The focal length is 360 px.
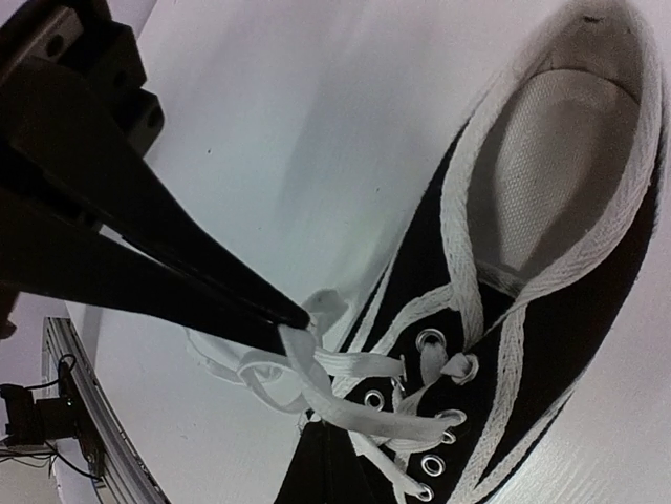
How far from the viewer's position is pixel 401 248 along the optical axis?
115mm

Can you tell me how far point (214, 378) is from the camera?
24.6 centimetres

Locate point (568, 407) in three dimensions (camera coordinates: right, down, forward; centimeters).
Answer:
(10.1, 6.5, 11.9)

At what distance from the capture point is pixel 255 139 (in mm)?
241

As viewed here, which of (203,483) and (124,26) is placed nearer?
(124,26)

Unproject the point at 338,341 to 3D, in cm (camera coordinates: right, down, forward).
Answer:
(0.5, 4.7, 18.7)

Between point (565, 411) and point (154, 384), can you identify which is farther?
point (154, 384)

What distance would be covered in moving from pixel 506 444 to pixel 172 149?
338 millimetres

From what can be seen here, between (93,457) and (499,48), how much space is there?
0.60m

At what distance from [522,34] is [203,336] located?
0.28 m

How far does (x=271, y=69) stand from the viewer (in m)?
0.24

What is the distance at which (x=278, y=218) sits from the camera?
0.22m

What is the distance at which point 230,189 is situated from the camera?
0.25 meters

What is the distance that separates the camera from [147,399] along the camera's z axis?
310mm

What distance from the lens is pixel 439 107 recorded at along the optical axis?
0.540 ft

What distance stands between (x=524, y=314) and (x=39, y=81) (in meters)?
0.12

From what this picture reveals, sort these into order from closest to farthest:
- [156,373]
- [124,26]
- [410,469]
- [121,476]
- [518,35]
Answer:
[124,26] < [410,469] < [518,35] < [156,373] < [121,476]
